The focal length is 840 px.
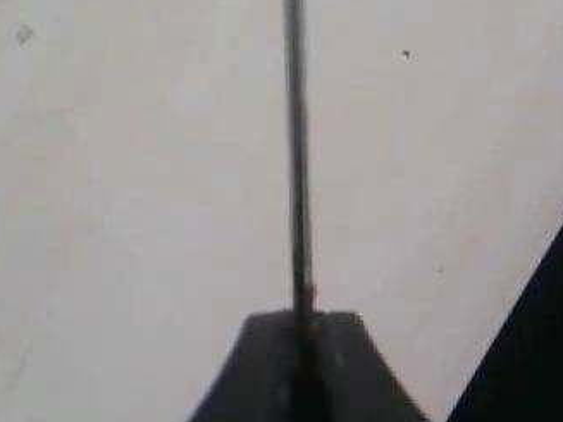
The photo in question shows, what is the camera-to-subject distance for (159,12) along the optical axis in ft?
0.684

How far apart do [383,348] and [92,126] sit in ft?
0.397

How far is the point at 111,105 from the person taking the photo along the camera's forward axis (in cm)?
21.3

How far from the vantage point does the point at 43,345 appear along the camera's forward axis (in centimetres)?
23.1

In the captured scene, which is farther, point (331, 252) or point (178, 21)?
point (331, 252)

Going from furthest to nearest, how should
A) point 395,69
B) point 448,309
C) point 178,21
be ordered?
point 448,309
point 395,69
point 178,21

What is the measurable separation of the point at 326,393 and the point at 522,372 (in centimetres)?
30.2

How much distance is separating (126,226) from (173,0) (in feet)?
0.200

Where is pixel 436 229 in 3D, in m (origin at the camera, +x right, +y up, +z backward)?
(0.049, -0.006, -0.267)

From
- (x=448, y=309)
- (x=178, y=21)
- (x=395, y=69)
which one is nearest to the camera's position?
(x=178, y=21)

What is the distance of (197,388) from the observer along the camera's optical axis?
0.835ft

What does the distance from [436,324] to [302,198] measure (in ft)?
0.233

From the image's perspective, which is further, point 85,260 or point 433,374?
point 433,374

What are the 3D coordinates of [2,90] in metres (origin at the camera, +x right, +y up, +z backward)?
(-0.066, 0.029, -0.202)

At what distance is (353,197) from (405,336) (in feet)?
0.183

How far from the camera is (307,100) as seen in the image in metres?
0.233

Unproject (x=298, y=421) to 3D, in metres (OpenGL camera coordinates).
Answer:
(0.002, -0.023, -0.096)

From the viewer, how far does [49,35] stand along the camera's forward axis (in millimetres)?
201

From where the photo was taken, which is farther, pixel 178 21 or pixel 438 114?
pixel 438 114

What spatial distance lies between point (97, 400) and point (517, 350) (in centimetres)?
19.3

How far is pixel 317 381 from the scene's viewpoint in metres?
0.097

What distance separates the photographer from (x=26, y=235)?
0.714ft

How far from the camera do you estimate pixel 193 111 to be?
0.221 m
